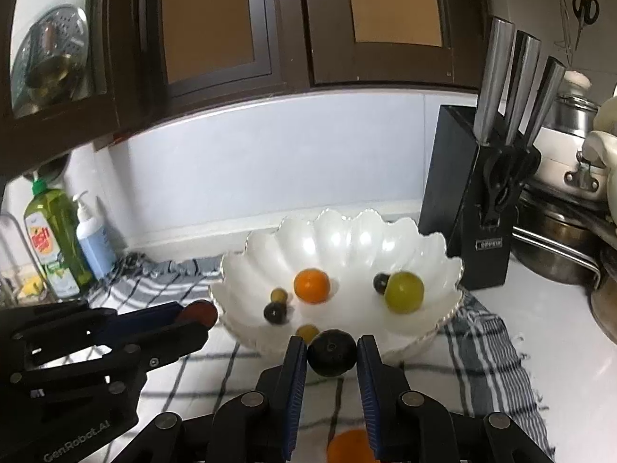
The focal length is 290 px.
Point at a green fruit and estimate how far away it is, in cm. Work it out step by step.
Position in the image: (404, 293)
Endpoints: (399, 313), (410, 272)
Size in pixels = √((410 − 399)² + (313 − 272)²) = 42 px
Actual size ≈ 4.7 cm
Depth = focal length × actual size ÷ size in pixels = 290 × 4.7 ÷ 42 = 32.5 cm
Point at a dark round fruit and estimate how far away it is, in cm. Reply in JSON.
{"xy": [331, 354], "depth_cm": 11.7}
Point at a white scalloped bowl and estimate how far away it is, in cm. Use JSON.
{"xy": [359, 248], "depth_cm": 42.7}
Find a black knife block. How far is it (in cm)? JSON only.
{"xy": [454, 192], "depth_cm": 32.1}
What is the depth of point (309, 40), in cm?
39.3
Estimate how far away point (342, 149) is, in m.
0.437
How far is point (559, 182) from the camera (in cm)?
30.1
